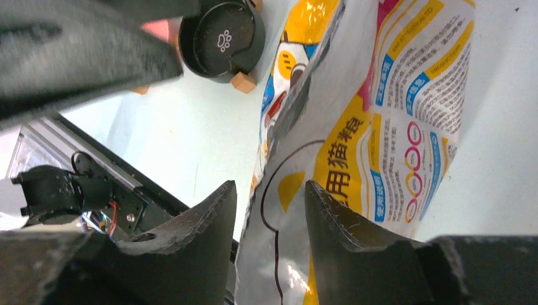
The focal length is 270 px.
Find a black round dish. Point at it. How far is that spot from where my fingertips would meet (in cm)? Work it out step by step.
Where the fingertips would meet: pixel (270, 185), depth ≈ 14.9 cm
Black round dish: pixel (223, 34), depth ≈ 41.8 cm
Forward = object depth - fingertip depth = 41.8 - 14.9 = 26.9 cm
Right of the fingertips ≈ -7.4 cm
Down from the fingertips ≈ -20.0 cm
Total distance = √(forward² + right² + down²) = √(26.9² + (-7.4)² + (-20.0)²) = 34.3 cm
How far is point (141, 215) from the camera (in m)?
0.49
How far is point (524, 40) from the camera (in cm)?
30.3
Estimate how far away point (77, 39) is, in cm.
8.5
